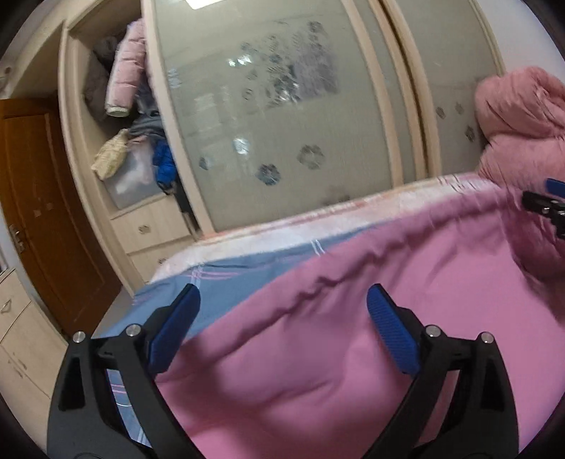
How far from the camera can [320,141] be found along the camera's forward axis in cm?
71.9

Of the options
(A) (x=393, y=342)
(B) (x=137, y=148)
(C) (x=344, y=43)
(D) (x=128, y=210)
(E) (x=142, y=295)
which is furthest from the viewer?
(D) (x=128, y=210)

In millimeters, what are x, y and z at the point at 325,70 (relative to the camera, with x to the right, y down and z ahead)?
(153, -558, 607)

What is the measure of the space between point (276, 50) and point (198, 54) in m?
0.280

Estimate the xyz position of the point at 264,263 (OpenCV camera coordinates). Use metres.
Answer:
(-0.043, 0.081, 0.519)

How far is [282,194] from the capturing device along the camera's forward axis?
0.794m

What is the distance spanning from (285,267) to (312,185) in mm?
406

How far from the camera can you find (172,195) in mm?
822

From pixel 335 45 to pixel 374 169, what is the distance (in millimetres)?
505

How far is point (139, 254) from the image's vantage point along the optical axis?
0.941m

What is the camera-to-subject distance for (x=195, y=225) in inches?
34.94

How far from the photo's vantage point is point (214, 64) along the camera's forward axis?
22.64 inches

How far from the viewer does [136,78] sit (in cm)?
60.2

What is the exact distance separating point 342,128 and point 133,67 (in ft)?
3.014

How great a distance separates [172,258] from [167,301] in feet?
1.105

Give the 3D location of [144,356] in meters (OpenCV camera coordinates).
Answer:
(-0.052, 0.048, 0.060)

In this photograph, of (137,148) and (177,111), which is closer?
(177,111)

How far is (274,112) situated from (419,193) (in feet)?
1.898

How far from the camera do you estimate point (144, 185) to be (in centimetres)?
81.4

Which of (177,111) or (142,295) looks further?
(177,111)

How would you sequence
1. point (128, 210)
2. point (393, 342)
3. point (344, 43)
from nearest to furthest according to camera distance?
point (393, 342)
point (344, 43)
point (128, 210)

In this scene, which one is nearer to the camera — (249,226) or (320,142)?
(320,142)

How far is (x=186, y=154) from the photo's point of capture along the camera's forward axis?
69.7 centimetres
